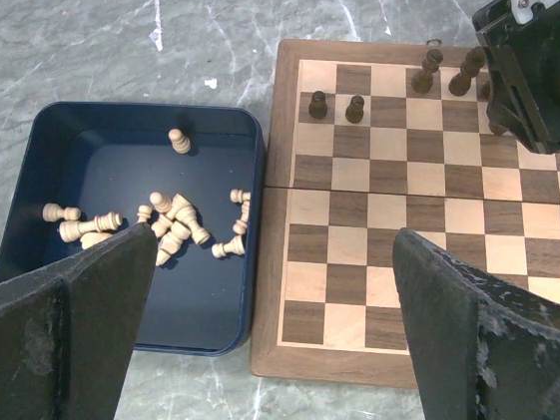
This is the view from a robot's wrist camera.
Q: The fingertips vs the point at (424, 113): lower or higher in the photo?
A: Lower.
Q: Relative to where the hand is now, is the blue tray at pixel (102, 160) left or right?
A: Left.
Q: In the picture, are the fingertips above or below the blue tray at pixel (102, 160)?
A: Below.
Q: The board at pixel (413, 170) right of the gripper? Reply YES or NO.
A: YES.
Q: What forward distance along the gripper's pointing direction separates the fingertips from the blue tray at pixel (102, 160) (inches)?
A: 7.1 inches.
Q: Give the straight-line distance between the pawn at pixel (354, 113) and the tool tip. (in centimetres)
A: 23.0 centimetres.
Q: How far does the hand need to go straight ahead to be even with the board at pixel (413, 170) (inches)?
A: 6.0 inches.
